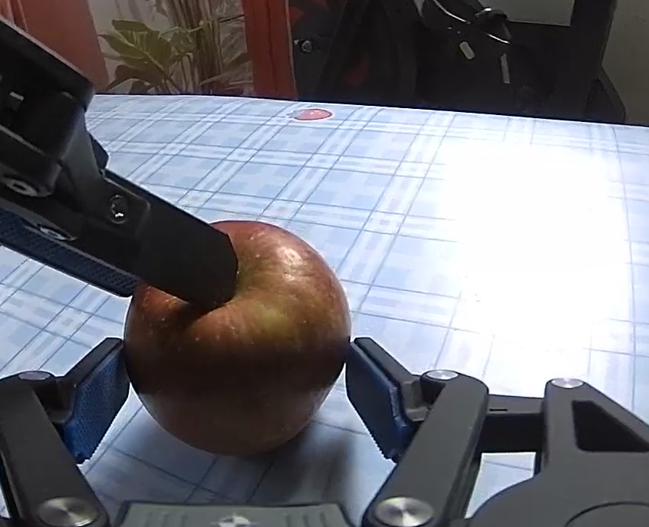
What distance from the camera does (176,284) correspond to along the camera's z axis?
0.118 metres

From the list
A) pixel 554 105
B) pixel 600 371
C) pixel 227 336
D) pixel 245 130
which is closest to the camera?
pixel 227 336

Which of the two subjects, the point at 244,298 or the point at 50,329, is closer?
the point at 244,298

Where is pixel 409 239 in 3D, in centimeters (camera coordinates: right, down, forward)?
(3.7, -1.0, 24.8)

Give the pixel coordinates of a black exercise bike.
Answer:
(468, 8)

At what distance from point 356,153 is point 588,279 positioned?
0.506ft

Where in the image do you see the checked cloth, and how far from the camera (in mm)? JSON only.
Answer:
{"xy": [584, 238], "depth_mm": 233}

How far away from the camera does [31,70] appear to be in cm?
7.6

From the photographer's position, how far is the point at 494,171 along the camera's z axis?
286mm

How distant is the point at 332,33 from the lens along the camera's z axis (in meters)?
1.123

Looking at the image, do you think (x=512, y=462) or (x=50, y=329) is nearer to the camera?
(x=512, y=462)

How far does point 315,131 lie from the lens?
35.1cm

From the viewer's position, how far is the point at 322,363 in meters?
0.130

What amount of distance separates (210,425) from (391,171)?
200 millimetres

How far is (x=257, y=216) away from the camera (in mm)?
277

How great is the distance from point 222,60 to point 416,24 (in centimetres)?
37.1

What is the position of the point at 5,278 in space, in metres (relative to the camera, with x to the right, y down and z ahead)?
(-0.156, 0.010, 0.256)

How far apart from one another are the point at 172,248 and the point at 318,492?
84mm

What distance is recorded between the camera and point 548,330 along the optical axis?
0.195m
